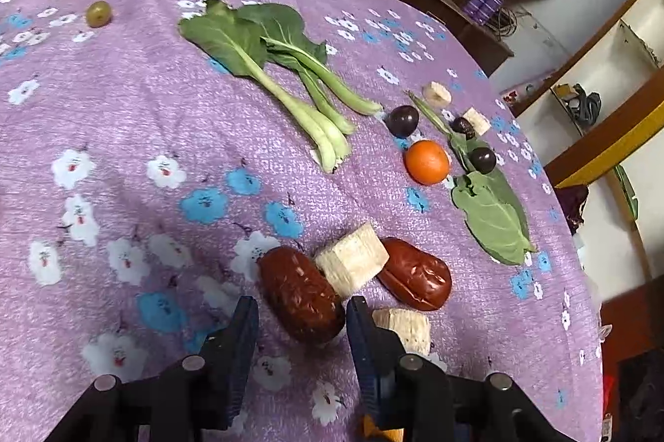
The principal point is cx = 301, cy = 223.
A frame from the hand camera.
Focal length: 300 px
Hey, could you tell me where the green leaf sits relative to the gripper camera? Give me x, y, z in cm, with the axes defined as x right, y down, z forward. -> 16.7, -1.0, 22.6
Tell me the x, y and z of the green grape as seen from the camera, in cm, with x right, y down, z forward. -> -16.5, -17.2, 15.8
Give three numbers, x, y, z, in cm: the position of the dark red date relative to the camera, with axes x right, y down, z forward. -> -0.1, 2.8, 12.0
